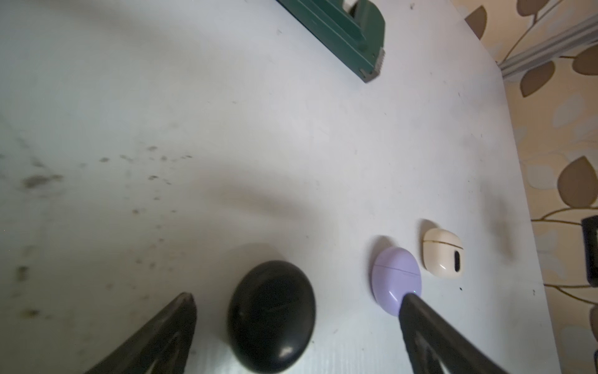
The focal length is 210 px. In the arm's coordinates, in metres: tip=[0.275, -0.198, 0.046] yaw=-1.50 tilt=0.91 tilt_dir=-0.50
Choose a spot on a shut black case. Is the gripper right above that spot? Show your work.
Shut black case: at (271, 317)
Going straight down, the gripper lands at: (284, 298)
Offset right in the image ≈ -0.006 m
Offset up in the image ≈ -0.007 m
Image right, in the arm's axes = (cos(yaw), sin(yaw)) = (cos(-1.50), sin(-1.50)) = (0.071, -0.997)
Image up, in the arm's axes = (-sin(yaw), cos(yaw)) = (0.997, 0.071)
Move = offset right × image right + offset up × image up = -0.006 × (0.071, -0.997) + (-0.007) × (0.997, 0.071) = (-0.007, 0.005) m
Goal = tip + move = (0.275, -0.198) + (-0.007, 0.005) = (0.268, -0.193) m
Distance to move = √((-0.007)² + 0.005²) = 0.009 m
Lined up (within 0.02 m)? 0.009 < 0.02, so yes
